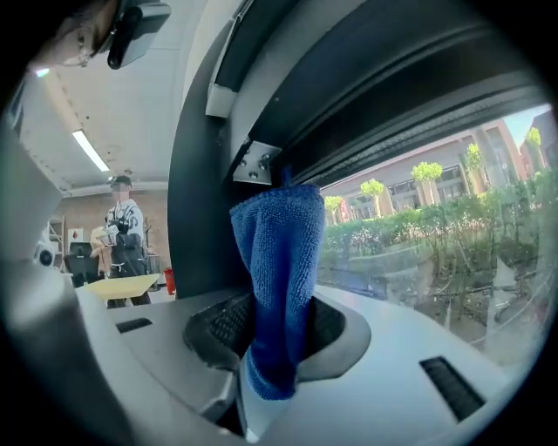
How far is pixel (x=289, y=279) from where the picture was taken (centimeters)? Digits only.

7.2

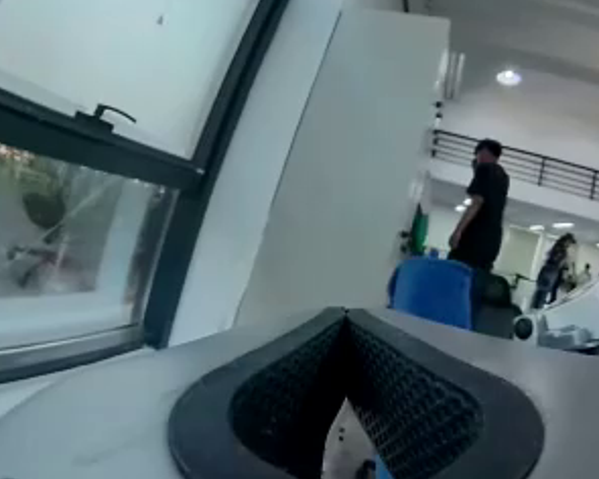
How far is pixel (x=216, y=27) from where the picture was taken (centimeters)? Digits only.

89.0

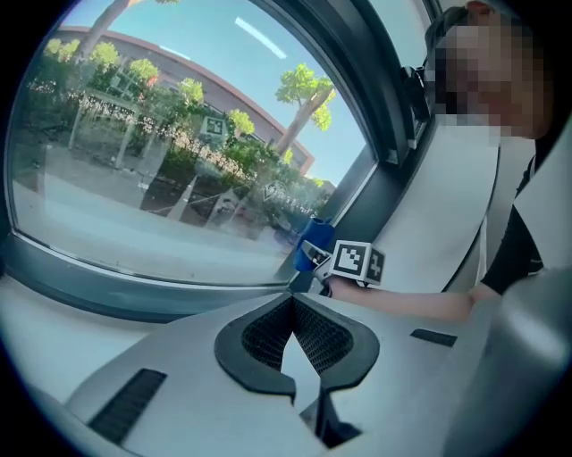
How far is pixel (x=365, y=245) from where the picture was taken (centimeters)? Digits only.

20.3

